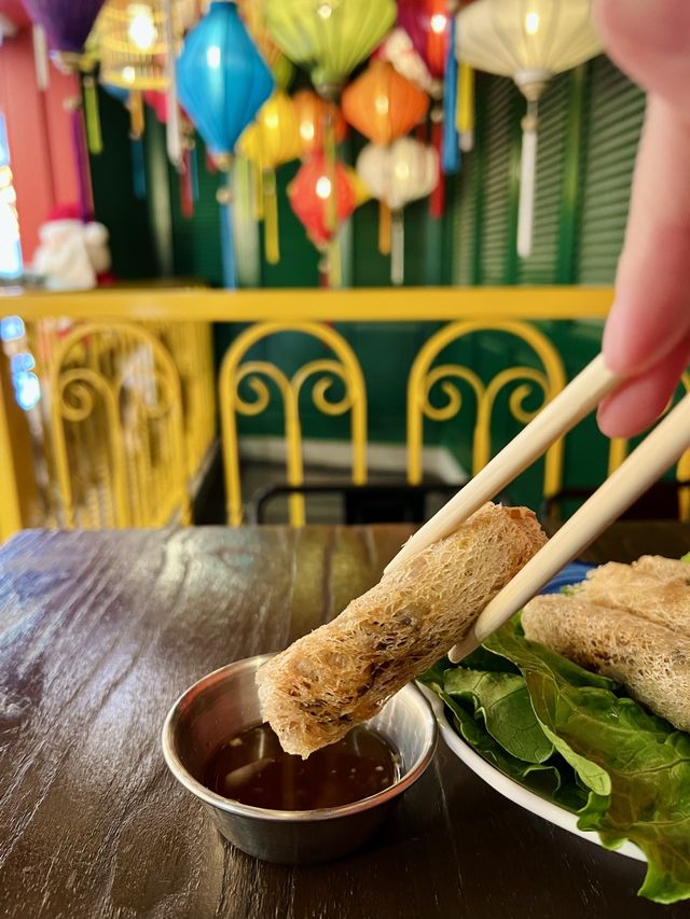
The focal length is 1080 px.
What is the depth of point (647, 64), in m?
0.182
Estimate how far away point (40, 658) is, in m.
0.379
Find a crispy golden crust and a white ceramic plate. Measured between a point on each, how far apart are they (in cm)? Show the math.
Crispy golden crust: at (392, 629), depth ≈ 25.6 cm
White ceramic plate: at (514, 787), depth ≈ 25.7 cm
Gap in the image plane ≈ 4.7 cm
Depth gap = 25.7 − 25.6 = 0.1 cm
Total distance = √(gap in the image plane² + depth gap²) = √(4.7² + 0.1²) = 4.7 cm
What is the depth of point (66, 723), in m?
0.336
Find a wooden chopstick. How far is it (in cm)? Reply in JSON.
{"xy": [516, 454], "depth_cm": 24.7}
